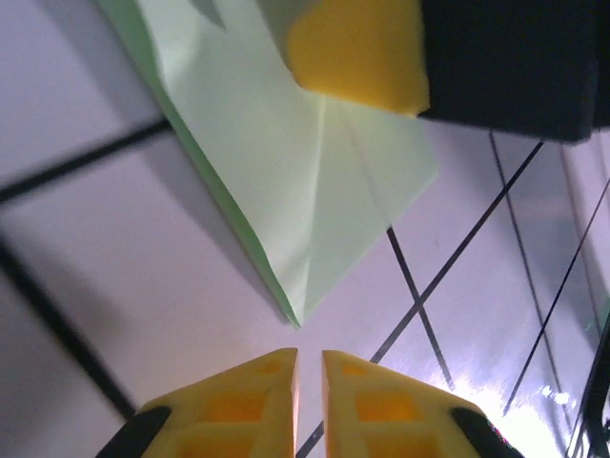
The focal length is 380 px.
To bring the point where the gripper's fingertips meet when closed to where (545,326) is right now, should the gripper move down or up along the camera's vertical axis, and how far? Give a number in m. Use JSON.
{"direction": "down", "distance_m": 0.028}

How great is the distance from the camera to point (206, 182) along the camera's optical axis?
96mm

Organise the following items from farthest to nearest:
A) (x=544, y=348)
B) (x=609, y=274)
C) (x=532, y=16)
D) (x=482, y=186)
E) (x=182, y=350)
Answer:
1. (x=609, y=274)
2. (x=544, y=348)
3. (x=482, y=186)
4. (x=182, y=350)
5. (x=532, y=16)

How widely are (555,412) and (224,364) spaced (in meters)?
0.26

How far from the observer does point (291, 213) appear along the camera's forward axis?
0.11 meters

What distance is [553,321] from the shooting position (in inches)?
9.97

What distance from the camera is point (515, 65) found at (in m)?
0.07

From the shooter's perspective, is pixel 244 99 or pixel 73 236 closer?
pixel 73 236

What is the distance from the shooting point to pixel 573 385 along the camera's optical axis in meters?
0.28

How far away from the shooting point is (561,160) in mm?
271

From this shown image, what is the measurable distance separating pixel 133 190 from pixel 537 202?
0.797ft

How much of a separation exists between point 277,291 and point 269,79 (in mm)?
61

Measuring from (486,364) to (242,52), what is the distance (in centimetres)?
18.3

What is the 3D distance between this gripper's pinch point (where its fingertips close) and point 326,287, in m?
0.03

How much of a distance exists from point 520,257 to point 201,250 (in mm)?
199

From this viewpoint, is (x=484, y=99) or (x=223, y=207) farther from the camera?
(x=223, y=207)

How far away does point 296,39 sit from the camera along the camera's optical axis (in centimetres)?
9.3

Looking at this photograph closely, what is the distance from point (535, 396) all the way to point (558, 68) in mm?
227

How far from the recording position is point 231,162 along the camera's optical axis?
10.0cm

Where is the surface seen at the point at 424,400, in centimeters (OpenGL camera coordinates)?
(2.2, -3.0, -6.7)

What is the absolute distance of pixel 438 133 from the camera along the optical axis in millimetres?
166

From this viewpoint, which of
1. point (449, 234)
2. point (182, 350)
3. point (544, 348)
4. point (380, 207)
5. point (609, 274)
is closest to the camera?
point (182, 350)

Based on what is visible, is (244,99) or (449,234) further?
(449,234)

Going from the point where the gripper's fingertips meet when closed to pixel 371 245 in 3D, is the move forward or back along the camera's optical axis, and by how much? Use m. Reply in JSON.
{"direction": "forward", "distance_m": 0.042}

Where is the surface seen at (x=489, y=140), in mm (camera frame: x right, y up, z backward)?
(98, 48, -197)

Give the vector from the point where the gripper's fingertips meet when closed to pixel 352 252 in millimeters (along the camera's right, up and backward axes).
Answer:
(15, 27, -36)

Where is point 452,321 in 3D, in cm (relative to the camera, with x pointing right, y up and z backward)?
(6.8, -4.1, -17.0)
